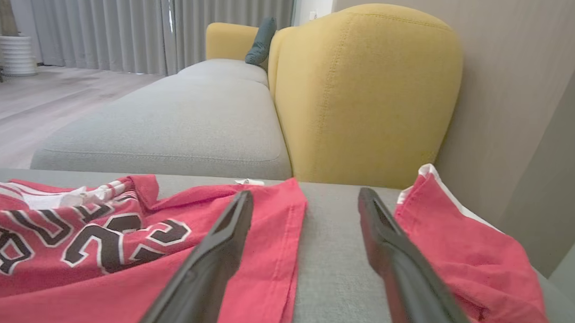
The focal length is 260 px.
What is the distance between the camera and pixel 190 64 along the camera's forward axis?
3543 millimetres

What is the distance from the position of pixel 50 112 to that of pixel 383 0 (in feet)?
6.845

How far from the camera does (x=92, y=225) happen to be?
23.4cm

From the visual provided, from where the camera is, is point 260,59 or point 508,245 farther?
point 260,59

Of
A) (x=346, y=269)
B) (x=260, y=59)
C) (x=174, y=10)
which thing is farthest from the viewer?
(x=174, y=10)

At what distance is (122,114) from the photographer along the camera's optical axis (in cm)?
69.1

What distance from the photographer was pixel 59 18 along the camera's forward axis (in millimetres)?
3182

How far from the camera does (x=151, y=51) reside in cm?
343.2

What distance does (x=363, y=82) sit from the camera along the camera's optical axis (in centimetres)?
48.9

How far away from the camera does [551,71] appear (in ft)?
1.220

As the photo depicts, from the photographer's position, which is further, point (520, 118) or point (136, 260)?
point (520, 118)

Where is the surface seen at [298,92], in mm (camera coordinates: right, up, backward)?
(28, 177, -688)

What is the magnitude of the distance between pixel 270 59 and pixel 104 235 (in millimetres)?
1911

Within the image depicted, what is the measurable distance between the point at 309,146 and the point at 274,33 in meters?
1.986

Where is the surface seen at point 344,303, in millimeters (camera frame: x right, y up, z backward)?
(50, -125, -222)

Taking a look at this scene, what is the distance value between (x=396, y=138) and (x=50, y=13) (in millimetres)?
4299

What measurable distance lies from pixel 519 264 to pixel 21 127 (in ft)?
6.994

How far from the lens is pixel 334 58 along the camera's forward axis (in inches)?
19.42

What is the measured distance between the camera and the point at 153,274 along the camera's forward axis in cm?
21.0

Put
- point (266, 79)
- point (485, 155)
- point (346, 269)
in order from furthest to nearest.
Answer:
point (266, 79)
point (485, 155)
point (346, 269)

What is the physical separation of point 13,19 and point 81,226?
12.445ft

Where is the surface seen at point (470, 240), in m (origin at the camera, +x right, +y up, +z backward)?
(0.201, -0.087, -0.271)

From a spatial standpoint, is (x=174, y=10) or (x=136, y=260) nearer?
(x=136, y=260)
